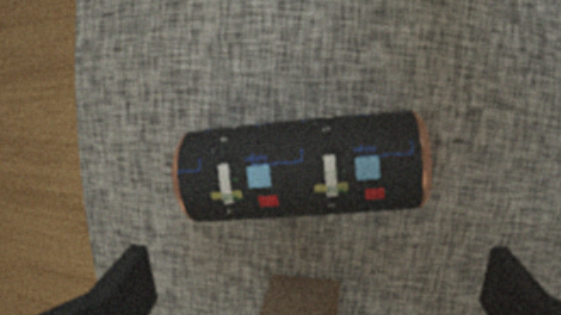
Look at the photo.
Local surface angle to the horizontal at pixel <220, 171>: 18 degrees
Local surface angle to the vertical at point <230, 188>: 88 degrees
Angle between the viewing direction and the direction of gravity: 16 degrees
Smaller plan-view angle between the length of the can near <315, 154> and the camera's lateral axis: 7 degrees
